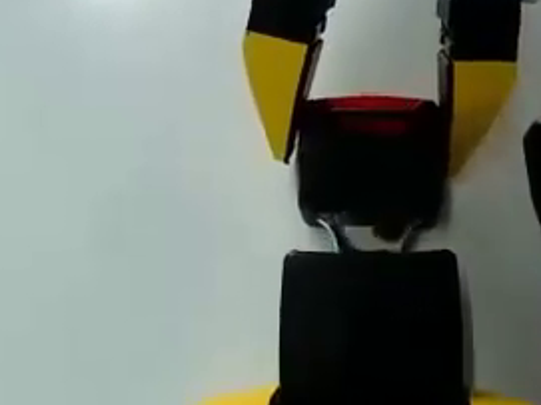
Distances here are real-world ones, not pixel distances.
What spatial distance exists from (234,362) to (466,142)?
0.350 ft

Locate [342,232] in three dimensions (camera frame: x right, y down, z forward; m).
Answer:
(0.024, 0.010, 0.139)

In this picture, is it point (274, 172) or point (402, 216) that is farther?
point (274, 172)

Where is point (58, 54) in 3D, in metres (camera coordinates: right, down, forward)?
(-0.143, -0.092, 0.241)

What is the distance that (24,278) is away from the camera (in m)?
0.17

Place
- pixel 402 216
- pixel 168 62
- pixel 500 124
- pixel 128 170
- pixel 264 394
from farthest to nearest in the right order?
pixel 168 62
pixel 128 170
pixel 500 124
pixel 402 216
pixel 264 394

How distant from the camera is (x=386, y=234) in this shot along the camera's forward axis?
0.14 metres

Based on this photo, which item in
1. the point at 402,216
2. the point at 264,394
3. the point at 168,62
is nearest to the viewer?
the point at 264,394

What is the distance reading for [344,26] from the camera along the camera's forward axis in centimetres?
19.6

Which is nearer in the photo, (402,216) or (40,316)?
(402,216)

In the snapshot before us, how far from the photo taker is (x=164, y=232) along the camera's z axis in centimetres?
16.3

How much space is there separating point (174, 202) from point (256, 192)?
0.112 feet

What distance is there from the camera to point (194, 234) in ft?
0.52

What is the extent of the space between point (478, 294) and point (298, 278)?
0.06 meters

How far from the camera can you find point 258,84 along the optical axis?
0.13m

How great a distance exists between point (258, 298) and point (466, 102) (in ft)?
0.31

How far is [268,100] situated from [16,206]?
14.6 cm

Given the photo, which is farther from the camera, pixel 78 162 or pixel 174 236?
pixel 78 162

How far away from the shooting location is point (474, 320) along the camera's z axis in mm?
123

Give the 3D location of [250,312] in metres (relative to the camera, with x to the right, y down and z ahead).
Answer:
(-0.008, 0.037, 0.141)

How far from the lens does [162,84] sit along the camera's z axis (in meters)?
0.20

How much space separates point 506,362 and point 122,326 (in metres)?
0.14

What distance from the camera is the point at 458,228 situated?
0.14m
